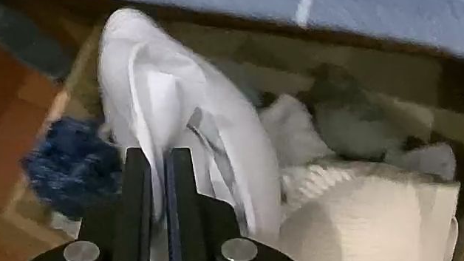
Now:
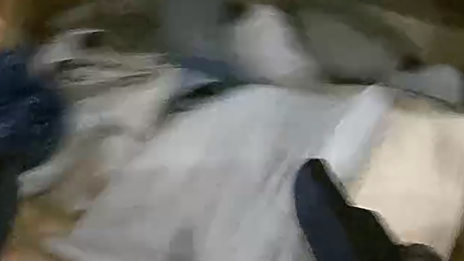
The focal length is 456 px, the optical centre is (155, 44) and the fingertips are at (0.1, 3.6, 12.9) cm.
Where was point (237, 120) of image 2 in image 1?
[253, 186]
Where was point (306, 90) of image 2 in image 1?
[316, 166]
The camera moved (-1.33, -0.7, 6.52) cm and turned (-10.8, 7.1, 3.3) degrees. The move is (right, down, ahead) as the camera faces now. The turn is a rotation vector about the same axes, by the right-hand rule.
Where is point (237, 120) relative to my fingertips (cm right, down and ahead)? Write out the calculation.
In image 1: (253, 186)
Lens distortion: too large to triangulate
Estimated depth ≈ 25.8 cm
Right of the camera ≈ 4.8 cm
Down from the camera ≈ 4.4 cm
Offset = (right, down, depth) − fingertips = (4.8, 4.4, 25.8) − (0.1, 3.6, 12.9) = (4.7, 0.8, 12.9) cm
Would closing now pinch that exact spot? no
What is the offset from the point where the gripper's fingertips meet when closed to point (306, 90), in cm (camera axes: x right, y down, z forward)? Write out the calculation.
In image 1: (316, 166)
Lens distortion: too large to triangulate
Estimated depth ≈ 26.0 cm
Right of the camera ≈ 9.0 cm
Down from the camera ≈ 2.7 cm
Offset = (right, down, depth) − fingertips = (9.0, 2.7, 26.0) − (0.1, 3.6, 12.9) = (8.9, -0.9, 13.1) cm
Would closing now pinch that exact spot? no
